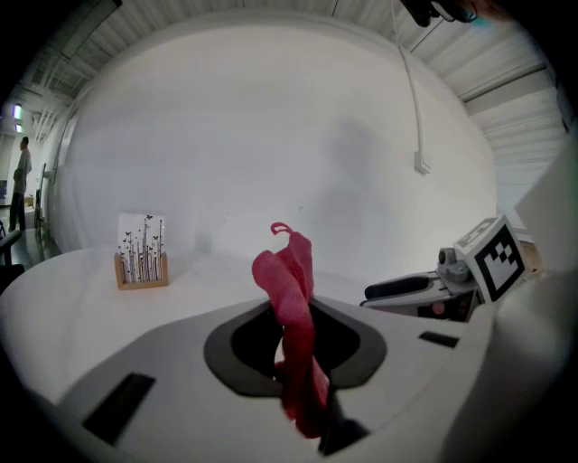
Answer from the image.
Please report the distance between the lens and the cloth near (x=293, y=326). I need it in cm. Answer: Approximately 7.9cm
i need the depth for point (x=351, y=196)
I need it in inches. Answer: Approximately 18.2in
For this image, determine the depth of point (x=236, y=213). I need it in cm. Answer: Approximately 44.3cm
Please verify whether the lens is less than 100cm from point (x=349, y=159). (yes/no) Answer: Yes
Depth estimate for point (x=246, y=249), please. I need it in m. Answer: Approximately 0.459m
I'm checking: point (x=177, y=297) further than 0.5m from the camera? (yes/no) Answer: No
